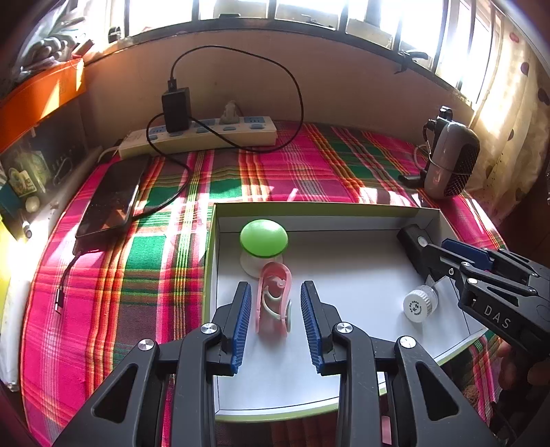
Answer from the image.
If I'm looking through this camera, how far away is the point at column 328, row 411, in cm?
It's 7.4 centimeters away.
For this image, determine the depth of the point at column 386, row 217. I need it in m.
Looks like 0.188 meters.
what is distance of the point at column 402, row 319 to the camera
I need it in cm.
Around 14.2 centimeters.
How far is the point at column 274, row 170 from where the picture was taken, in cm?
The camera is 25.9 centimeters from the point at column 274, row 170.
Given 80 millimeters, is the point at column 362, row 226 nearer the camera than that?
No.
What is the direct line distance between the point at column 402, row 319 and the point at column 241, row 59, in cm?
Close to 44.1 centimeters.
